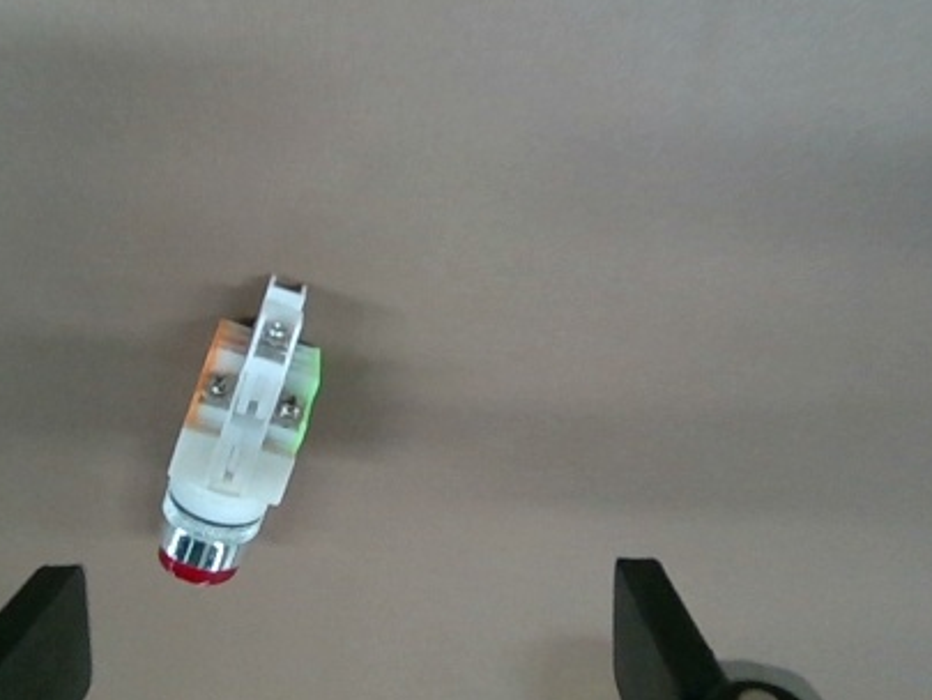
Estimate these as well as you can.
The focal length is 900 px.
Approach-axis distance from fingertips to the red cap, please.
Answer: 0.072 metres
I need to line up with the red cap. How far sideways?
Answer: 0.053 metres left
